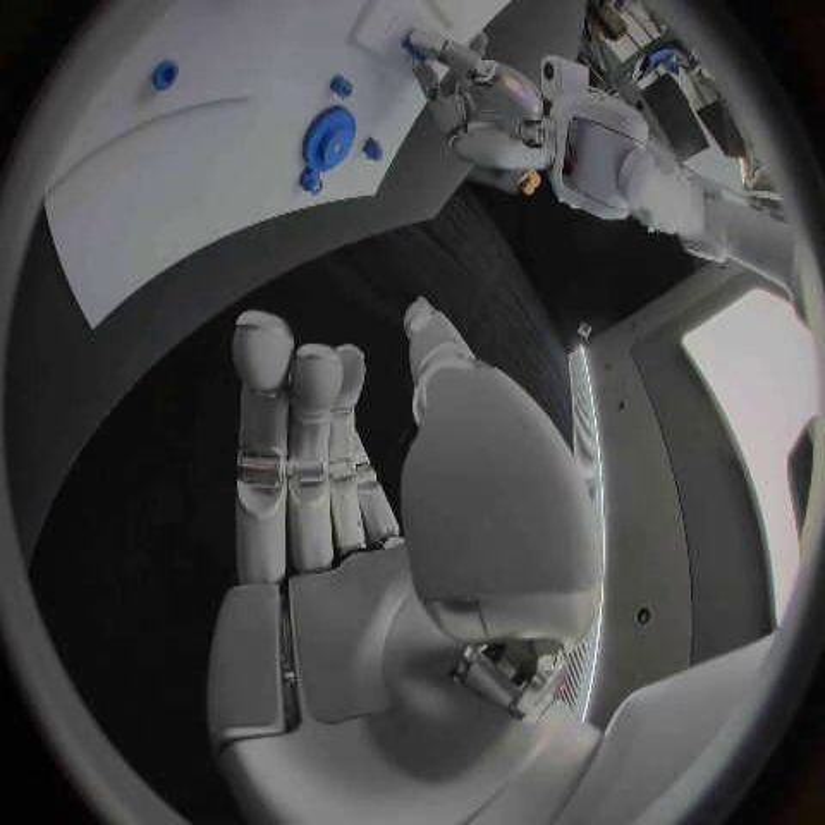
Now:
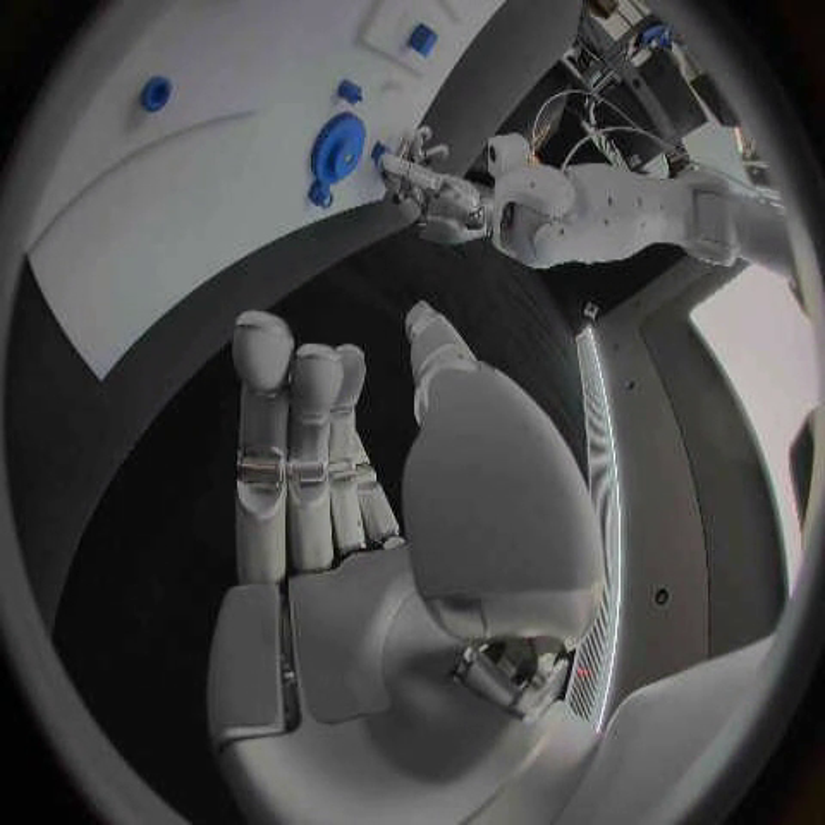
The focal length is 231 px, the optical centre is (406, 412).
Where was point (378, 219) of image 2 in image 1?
[370, 214]
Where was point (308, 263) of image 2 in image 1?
[298, 249]
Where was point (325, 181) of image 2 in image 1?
[315, 168]
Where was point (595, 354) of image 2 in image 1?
[586, 373]
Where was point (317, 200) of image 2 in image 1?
[307, 185]
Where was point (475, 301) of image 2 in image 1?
[468, 309]
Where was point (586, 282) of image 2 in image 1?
[581, 301]
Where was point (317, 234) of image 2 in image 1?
[307, 221]
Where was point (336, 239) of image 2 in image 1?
[326, 228]
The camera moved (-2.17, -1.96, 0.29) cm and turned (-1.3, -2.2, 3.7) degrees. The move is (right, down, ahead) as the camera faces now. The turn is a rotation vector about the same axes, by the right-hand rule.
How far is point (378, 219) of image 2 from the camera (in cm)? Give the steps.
Match in image 1: (370, 214)
Lens distortion: too large to triangulate
Depth by eye ≈ 36.7 cm
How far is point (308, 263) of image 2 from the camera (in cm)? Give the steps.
Match in image 1: (298, 249)
Lens distortion: too large to triangulate
Depth by eye ≈ 28.6 cm
